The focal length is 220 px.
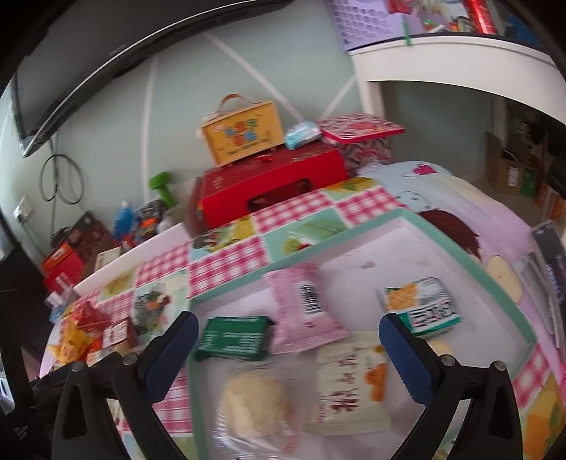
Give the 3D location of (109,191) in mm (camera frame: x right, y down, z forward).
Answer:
(-615, -199, 548)

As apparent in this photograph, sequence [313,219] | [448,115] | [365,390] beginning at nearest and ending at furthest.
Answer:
[365,390]
[313,219]
[448,115]

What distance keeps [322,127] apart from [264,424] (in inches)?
23.96

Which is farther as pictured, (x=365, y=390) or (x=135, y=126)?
(x=135, y=126)

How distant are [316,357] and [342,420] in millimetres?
64

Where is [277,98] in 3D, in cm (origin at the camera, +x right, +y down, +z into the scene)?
(-3.0, -46.6, 55.3)

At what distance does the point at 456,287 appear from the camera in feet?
0.57

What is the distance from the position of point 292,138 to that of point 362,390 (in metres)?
0.55

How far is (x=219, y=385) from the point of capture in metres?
0.18

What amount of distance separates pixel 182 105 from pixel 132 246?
0.44 metres

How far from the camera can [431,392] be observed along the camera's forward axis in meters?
0.05

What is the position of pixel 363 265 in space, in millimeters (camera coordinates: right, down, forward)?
(89, 18, 240)

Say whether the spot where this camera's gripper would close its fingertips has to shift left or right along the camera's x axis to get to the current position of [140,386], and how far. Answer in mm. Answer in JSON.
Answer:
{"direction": "left", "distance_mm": 53}

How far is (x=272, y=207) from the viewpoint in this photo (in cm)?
37.7

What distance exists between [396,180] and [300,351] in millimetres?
336

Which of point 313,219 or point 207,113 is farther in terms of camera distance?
point 207,113

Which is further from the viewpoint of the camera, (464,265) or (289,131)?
(289,131)

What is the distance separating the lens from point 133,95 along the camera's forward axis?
0.41 meters

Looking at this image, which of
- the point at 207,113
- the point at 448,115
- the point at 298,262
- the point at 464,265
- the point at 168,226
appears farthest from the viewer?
the point at 448,115

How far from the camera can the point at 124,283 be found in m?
0.33

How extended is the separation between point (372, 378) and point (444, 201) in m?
0.28

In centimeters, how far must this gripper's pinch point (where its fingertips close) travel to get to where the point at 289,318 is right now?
4.8

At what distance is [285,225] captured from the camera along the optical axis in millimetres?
330

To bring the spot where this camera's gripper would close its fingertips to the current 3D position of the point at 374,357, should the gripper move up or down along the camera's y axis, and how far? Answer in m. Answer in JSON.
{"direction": "down", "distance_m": 0.047}

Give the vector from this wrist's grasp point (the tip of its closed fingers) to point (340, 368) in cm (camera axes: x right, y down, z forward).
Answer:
(4.1, 5.6, 1.8)

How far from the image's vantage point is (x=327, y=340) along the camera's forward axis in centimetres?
16.1

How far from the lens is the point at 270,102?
1.541 feet
